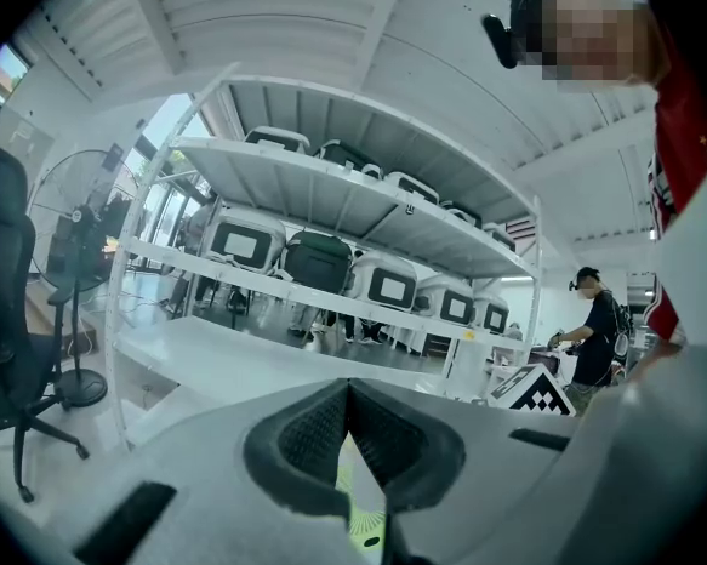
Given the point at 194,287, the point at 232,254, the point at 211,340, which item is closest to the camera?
the point at 232,254

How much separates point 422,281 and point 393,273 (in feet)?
0.867

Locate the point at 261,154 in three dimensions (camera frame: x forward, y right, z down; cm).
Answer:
(50.0, -30.2, -43.2)

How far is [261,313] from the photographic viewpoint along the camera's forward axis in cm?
341.8

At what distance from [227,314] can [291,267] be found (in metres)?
2.712

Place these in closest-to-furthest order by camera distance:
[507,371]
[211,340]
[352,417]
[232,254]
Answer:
[352,417] → [232,254] → [211,340] → [507,371]

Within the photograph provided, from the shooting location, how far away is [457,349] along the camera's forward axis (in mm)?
1349

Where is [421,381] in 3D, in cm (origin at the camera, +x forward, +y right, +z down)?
(107.5, 45.2, 64.8)

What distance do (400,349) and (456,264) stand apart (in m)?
3.011

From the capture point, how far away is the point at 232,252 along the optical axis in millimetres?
628

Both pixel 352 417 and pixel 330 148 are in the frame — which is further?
pixel 330 148

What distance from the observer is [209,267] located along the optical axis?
456mm

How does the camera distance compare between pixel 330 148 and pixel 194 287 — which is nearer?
pixel 330 148

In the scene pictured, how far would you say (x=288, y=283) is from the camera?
1.679ft

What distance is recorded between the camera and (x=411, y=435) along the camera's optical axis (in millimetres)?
57

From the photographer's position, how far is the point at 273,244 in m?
0.681

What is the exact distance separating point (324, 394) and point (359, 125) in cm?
108.3

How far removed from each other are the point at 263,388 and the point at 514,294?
547.0cm

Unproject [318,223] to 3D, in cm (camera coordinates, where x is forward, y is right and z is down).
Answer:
(114.5, -22.6, -38.4)

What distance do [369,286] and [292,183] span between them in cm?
55.4

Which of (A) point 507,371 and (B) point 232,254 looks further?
(A) point 507,371

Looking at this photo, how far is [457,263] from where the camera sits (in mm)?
1168

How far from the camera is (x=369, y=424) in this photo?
0.083m
